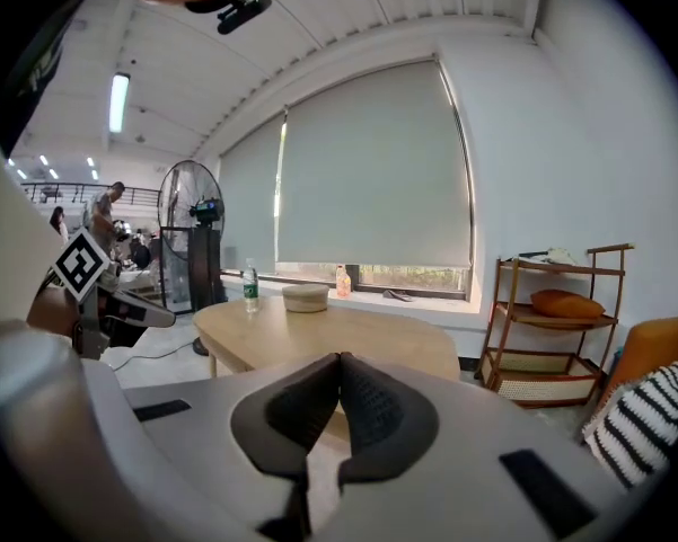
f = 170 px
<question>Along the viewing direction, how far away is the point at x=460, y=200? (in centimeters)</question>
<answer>102.9</answer>
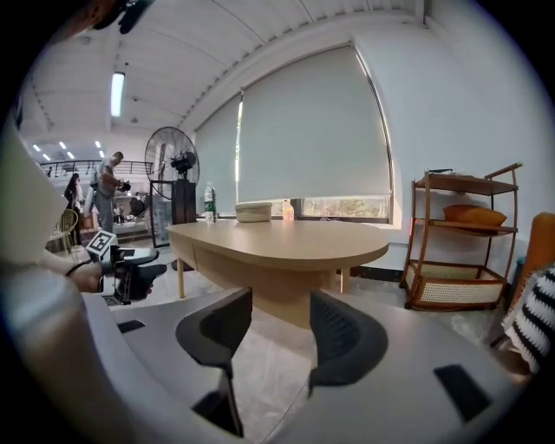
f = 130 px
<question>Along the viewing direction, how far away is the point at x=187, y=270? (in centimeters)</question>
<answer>111.1</answer>
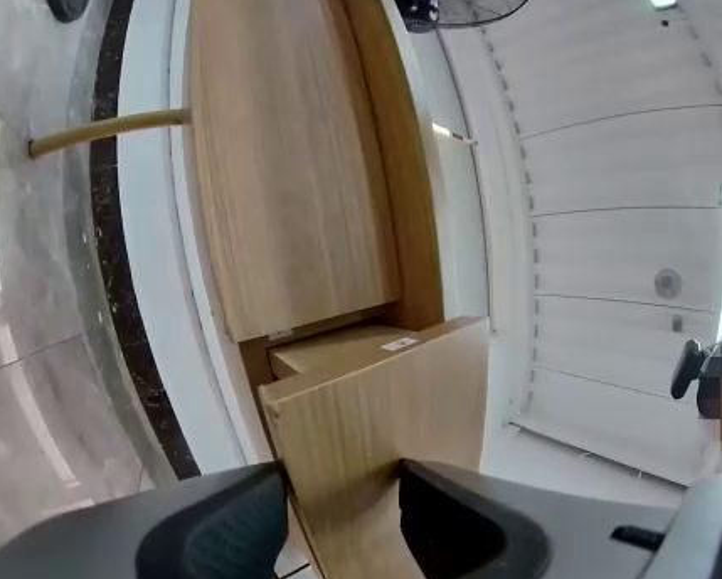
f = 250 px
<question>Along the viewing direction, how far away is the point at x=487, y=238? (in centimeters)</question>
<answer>237.8</answer>
